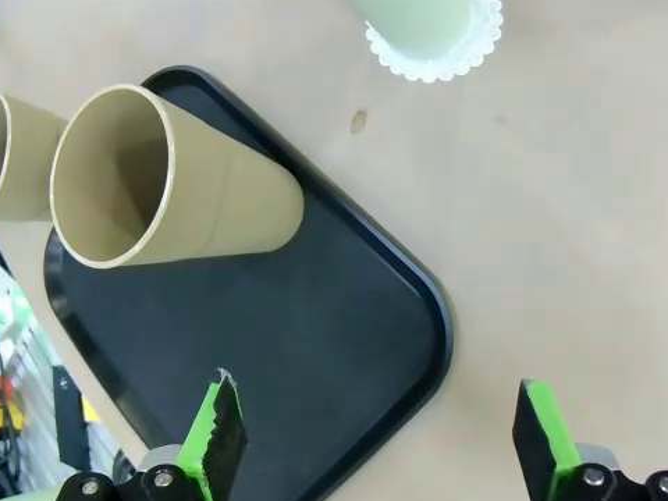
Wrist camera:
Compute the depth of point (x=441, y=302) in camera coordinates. 30.3 centimeters
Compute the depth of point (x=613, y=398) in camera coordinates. 27.2 centimeters
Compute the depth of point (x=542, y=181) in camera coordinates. 29.4 centimeters
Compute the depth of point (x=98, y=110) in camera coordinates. 22.5 centimeters
